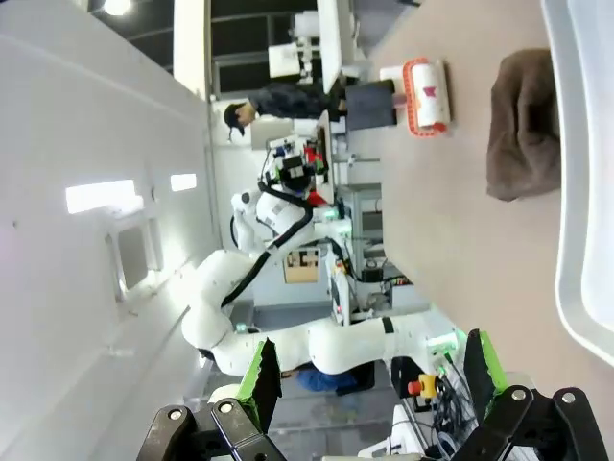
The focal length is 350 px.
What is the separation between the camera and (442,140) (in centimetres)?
55.3

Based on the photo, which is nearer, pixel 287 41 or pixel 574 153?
pixel 574 153

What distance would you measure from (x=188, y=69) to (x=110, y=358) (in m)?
4.641

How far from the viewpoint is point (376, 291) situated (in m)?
2.438

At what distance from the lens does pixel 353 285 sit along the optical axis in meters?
2.440

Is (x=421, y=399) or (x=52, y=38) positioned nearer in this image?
(x=421, y=399)

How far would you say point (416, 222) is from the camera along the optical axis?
73.1cm

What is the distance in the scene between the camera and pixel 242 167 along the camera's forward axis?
5.842 m

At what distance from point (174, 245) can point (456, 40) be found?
3970 millimetres

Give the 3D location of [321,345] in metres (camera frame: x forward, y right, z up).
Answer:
(0.809, 0.048, -0.248)

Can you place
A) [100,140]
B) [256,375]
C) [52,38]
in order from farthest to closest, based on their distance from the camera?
[100,140] → [52,38] → [256,375]

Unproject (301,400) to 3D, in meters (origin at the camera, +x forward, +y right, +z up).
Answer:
(3.858, 0.002, -1.889)

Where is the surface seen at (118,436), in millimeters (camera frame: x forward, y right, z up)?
(2225, -1461, -1559)

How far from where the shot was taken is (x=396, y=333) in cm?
83.8

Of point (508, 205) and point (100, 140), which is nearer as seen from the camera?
point (508, 205)

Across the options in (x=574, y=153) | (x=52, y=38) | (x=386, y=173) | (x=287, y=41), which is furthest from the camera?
(x=287, y=41)

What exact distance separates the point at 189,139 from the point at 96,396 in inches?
143.42

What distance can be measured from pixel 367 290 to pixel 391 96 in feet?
6.638

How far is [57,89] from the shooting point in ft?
5.875

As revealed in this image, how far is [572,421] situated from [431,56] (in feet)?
2.048

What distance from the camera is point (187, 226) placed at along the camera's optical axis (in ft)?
14.713

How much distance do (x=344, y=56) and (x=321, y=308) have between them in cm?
484.8

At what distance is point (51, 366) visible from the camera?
165.8 cm
